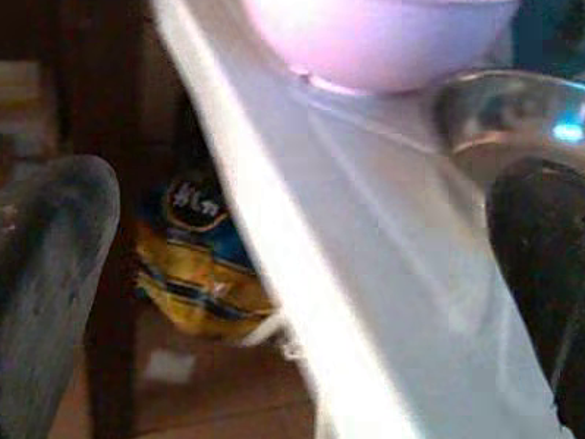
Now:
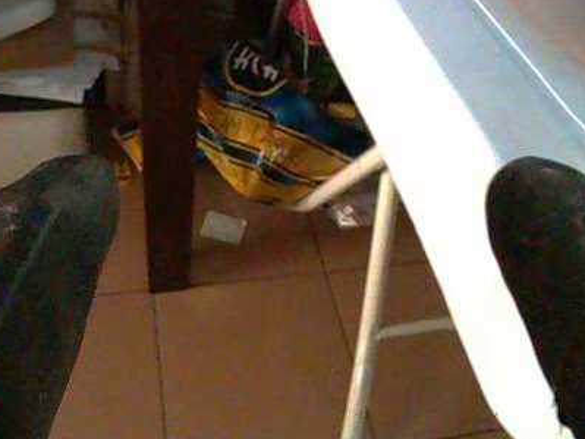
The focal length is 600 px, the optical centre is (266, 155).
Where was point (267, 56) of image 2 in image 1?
[206, 191]
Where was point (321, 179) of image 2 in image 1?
[265, 313]
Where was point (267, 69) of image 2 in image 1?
[207, 205]
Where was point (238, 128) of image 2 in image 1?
[180, 264]
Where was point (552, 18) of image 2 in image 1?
[429, 197]
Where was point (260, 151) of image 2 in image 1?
[203, 287]
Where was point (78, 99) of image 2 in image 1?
hidden
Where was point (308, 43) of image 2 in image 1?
hidden
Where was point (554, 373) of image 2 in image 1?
on the gripper
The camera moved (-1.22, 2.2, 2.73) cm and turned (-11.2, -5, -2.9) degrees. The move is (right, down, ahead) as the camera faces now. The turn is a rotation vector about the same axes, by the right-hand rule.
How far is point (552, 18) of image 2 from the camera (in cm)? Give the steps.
Same point in image 1: (429, 197)
Lens distortion: small
Corrected for the turn = (429, 197) rotated by (11.2, 5, 2.9) degrees = (488, 89)
Parallax in y = 89 - 18 = 71 px
Pixels from centre = 89 - 155 = -66 px
Depth = (focal length * move down - pixels from centre * move ahead) / parallax = (600 * 2.2 - (-66) * 2.73) / 71 = (1320 - (-180.18)) / 71 = 1500.18 / 71 = 21.1 cm
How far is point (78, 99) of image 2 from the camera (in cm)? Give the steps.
Same point in image 1: hidden, so can't triangulate
Estimated depth: about 83.0 cm
